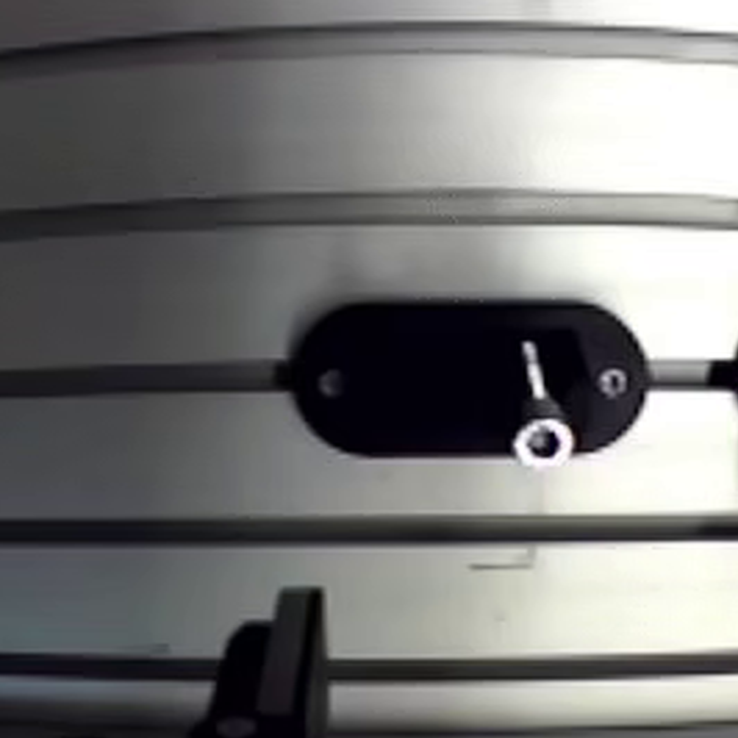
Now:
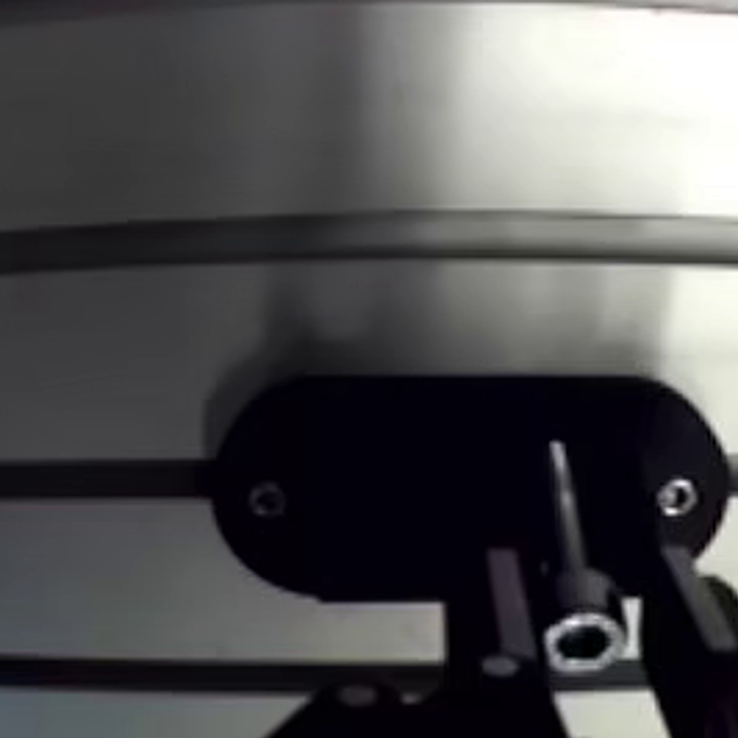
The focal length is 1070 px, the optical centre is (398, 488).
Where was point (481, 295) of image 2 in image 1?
[475, 248]
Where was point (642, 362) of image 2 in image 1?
[586, 293]
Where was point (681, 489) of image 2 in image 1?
[615, 376]
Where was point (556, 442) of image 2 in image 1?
[527, 342]
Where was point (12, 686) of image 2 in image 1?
[126, 546]
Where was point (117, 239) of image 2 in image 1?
[229, 209]
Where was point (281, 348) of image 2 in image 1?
[338, 285]
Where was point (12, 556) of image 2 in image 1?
[138, 437]
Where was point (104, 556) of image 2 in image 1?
[207, 436]
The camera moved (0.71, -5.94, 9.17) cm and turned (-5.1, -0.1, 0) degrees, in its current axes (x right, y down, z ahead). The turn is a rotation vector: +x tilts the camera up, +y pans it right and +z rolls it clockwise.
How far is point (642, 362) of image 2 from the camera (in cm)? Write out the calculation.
Match in image 1: (586, 293)
Lens distortion: small
Corrected for the turn = (586, 293) rotated by (5.1, 0.1, 0) degrees = (592, 193)
Disparity in y = 193 - 362 = -169 px
Pixels from centre = 193 - 488 = -295 px
Depth = (focal length * move down - pixels from centre * move ahead) / disparity = (1070 * (-5.94) - (-295) * 9.17) / (-169) = (-6355.8 - (-2705.15)) / (-169) = -3650.65 / (-169) = 21.6 cm
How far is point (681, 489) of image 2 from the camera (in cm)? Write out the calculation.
Match in image 1: (615, 376)
Lens distortion: too large to triangulate
Estimated depth: about 21.2 cm
